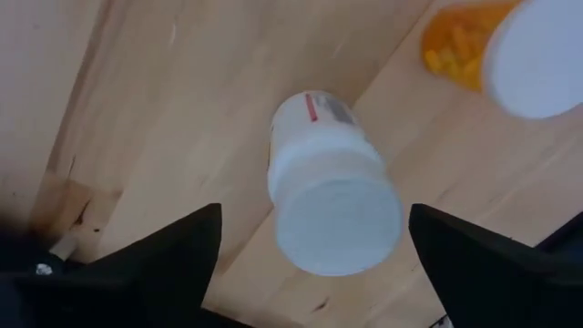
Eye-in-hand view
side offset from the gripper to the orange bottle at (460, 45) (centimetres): 6.1 to the right
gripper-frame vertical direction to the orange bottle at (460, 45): up
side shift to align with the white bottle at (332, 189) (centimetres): 0.3 to the right
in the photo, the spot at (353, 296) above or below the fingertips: below
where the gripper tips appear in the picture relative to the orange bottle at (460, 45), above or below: below
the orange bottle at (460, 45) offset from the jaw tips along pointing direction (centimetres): 3.8
